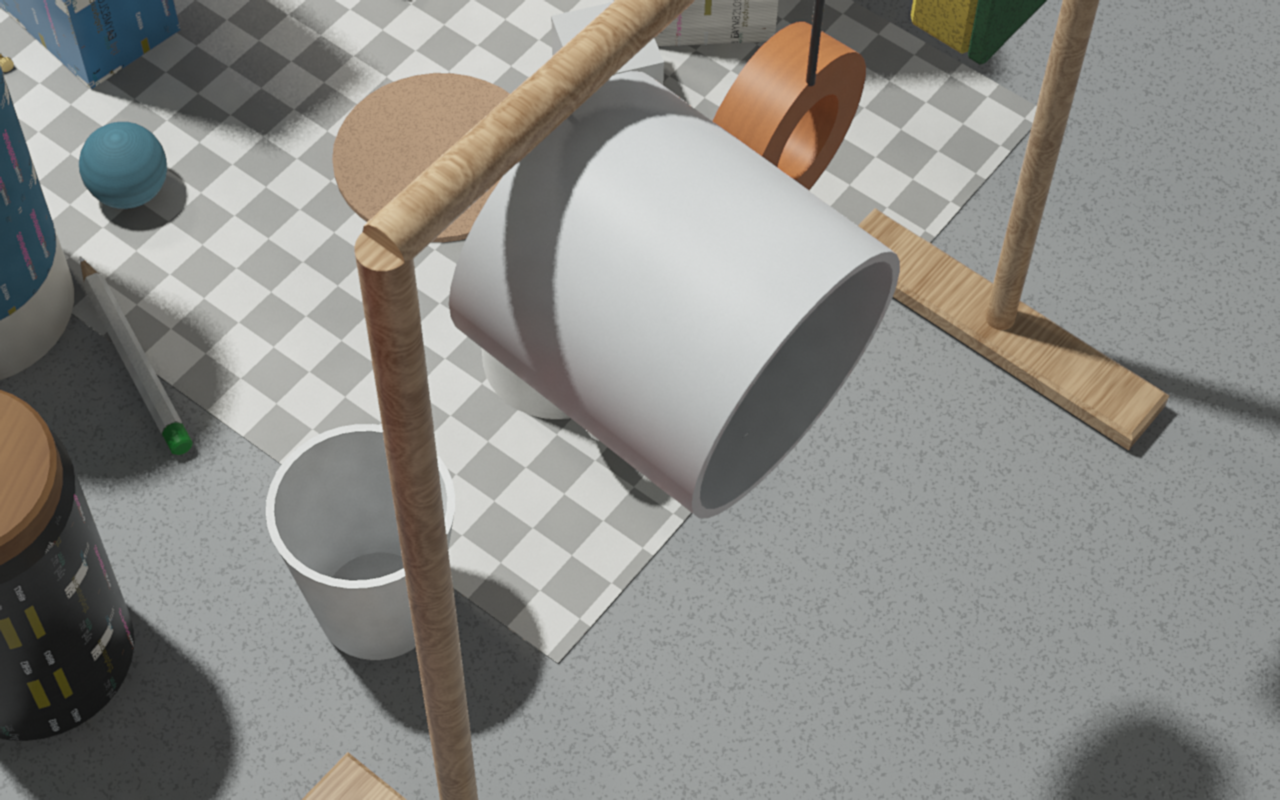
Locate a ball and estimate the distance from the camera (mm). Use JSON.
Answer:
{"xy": [123, 164], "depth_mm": 1039}

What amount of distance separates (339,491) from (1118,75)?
0.447 m

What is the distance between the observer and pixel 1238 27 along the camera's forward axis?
114.0cm

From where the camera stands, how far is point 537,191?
0.551 metres

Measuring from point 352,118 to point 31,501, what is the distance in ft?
1.107

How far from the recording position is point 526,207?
21.73 inches

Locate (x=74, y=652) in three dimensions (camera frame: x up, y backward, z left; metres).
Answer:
(-0.097, -0.884, 0.217)

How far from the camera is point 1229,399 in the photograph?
102.2cm

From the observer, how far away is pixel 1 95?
36.07 inches

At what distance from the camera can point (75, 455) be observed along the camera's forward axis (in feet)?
3.279

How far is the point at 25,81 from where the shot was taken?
111.0 centimetres

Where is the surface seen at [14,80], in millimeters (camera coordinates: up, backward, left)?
(154, -1110, 301)

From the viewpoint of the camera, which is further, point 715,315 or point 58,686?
point 58,686

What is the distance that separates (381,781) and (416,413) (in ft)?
1.205

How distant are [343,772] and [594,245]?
0.419 meters

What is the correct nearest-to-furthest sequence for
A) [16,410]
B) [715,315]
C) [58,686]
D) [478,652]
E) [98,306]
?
1. [715,315]
2. [16,410]
3. [58,686]
4. [478,652]
5. [98,306]

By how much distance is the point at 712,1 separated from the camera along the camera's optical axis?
110.1cm

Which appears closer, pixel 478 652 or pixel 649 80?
pixel 649 80
